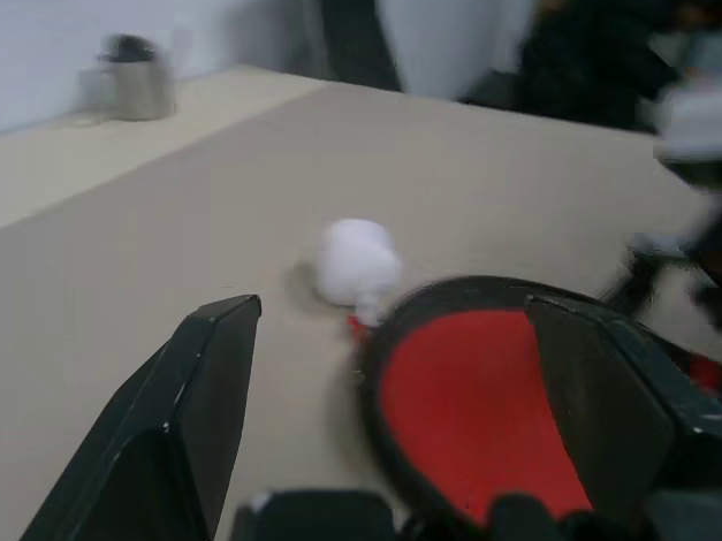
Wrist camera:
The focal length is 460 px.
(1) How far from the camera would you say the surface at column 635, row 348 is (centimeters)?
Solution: 7.1 centimeters
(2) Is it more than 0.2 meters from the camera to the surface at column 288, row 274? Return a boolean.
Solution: true
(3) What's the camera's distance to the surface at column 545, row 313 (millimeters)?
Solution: 97 millimeters
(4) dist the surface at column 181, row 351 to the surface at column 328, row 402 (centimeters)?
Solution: 16.5 centimeters
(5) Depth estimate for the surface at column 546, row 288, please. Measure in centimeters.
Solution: 29.7 centimeters
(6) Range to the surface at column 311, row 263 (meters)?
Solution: 0.317 meters
